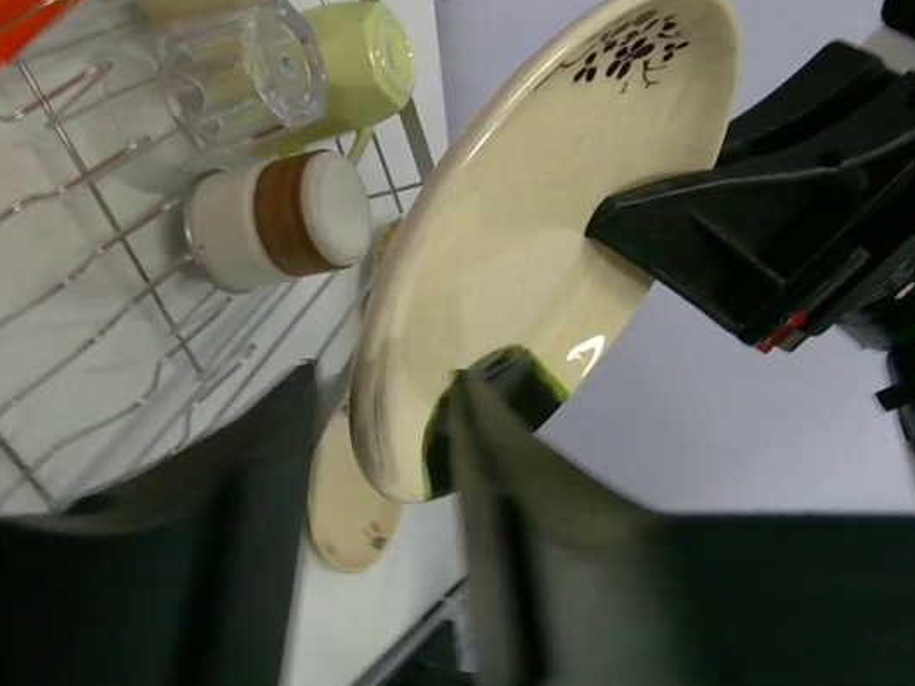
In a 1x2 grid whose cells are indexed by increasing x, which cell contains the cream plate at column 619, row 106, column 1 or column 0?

Column 1.

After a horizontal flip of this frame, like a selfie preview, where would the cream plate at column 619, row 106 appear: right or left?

Left.

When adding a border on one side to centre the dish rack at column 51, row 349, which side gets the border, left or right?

Left.

